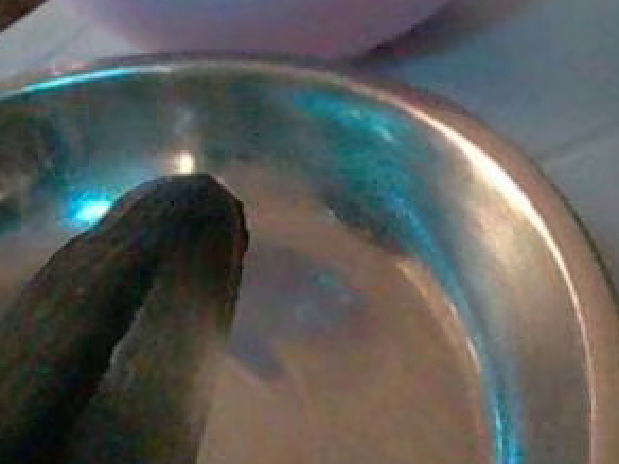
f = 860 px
How much more depth does the surface at (528, 229) have than the surface at (98, 272) (millimeters)? Leave out the unit.
=> 45
What is the depth value of the surface at (397, 462) (millimeters)? Leave out the unit.
=> 126
Depth to the surface at (397, 96), please. [millimeters] Leave out the unit.
=> 147
Which object has the greater depth, the surface at (147, 310) or the surface at (3, 193)?
=> surface at (3, 193)
